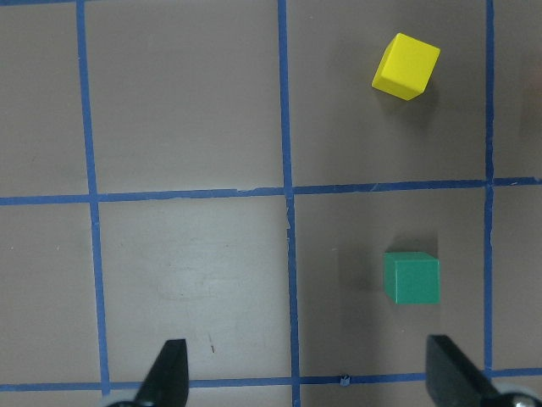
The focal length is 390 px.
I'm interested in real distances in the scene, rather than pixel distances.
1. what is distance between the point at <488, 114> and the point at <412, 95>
The actual distance between the point at <488, 114> and the point at <412, 95> is close to 0.106 m.
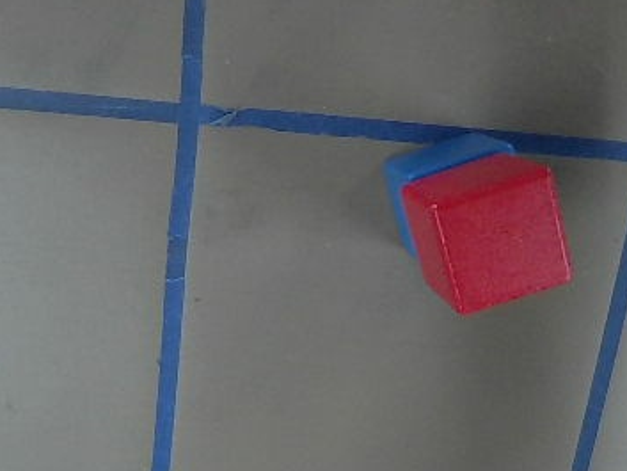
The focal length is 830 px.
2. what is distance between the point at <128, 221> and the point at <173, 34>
The actual distance between the point at <128, 221> and the point at <173, 34> is close to 0.093 m.
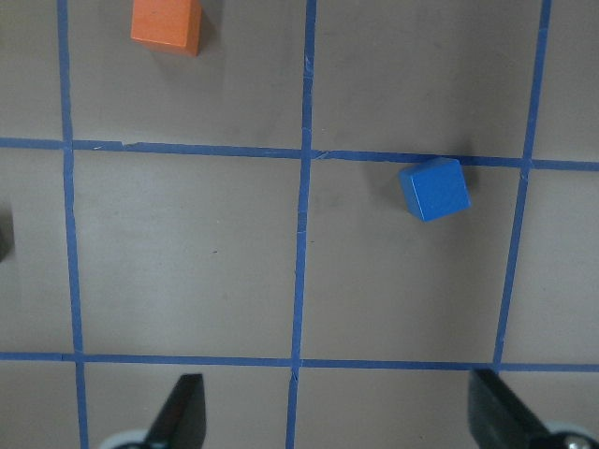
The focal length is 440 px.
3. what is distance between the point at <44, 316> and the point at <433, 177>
The actual distance between the point at <44, 316> and the point at <433, 177> is close to 0.443 m.
